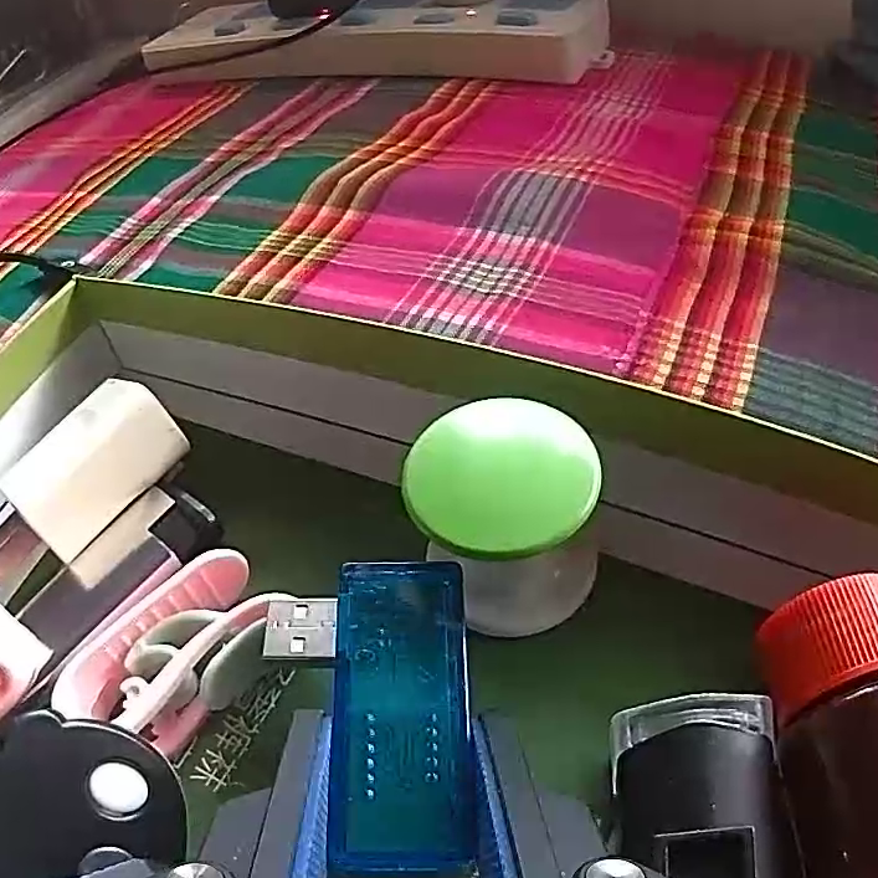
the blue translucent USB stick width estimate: 2 cm
